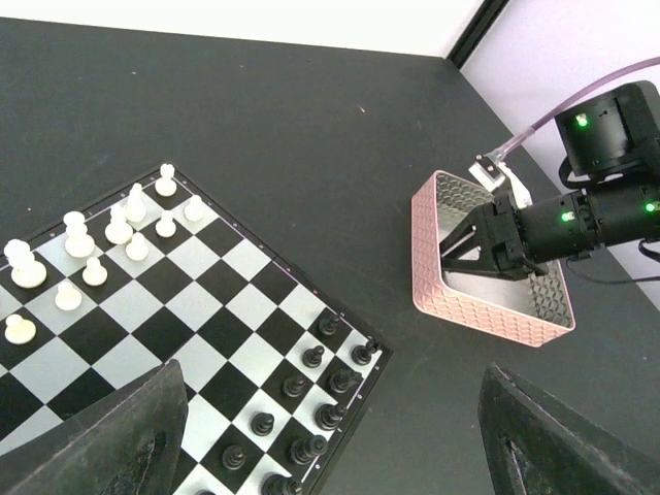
Q: Please estimate how far the point at (510, 133) lies from the board at (196, 329). Answer in cm. Tell me briefly.
A: Just about 66.2 centimetres.
Q: camera to the board at (196, 329) distance pls
Answer in cm. Tell me briefly.
A: The board at (196, 329) sits about 30.6 centimetres away.
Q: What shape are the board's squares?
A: Square, in a checkered grid
Q: Of the two, the point at (293, 387) and the pink tray at (484, 304), which one is farther back? Tell me briefly.
A: The pink tray is further.
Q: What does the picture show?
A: A chessboard with white and black pieces sits on a dark table, while a black robot arm reaches into a pink basket beside it.
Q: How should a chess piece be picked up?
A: Grip it gently from above, taking care not to knock over the pieces next to it.
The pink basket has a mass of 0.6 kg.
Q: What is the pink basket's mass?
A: The pink basket's mass is 0.6 kg.
